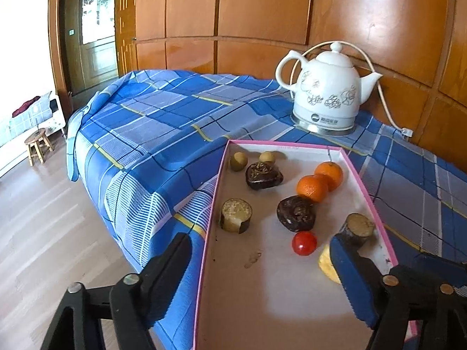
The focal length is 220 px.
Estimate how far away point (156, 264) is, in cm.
8.0
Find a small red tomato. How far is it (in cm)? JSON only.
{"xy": [303, 242], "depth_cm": 20.2}
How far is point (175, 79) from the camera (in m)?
0.686
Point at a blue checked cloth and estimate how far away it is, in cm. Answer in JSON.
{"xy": [145, 146], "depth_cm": 35.6}
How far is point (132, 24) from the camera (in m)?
1.527
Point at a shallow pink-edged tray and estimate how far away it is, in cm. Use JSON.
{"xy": [272, 314], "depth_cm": 16.4}
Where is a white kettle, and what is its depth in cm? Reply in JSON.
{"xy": [329, 89], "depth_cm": 38.6}
